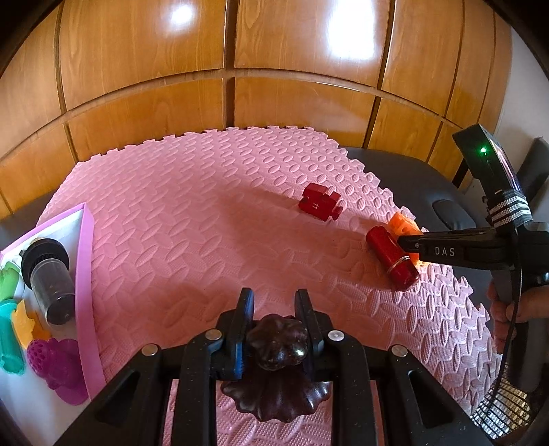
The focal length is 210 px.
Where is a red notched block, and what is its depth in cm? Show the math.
Position in the image: (317, 203)
Edges: (303, 193), (341, 211)
Size in the image = √((341 - 303)² + (211 - 193)²) = 42 px
Actual size ≈ 4.6 cm
Depth = focal length · actual size / size in the image = 210 · 4.6 / 42 = 23.0 cm
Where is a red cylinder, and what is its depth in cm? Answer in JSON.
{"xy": [403, 273], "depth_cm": 16.3}
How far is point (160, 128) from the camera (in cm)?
35.9
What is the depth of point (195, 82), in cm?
31.5
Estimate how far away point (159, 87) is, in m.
0.294
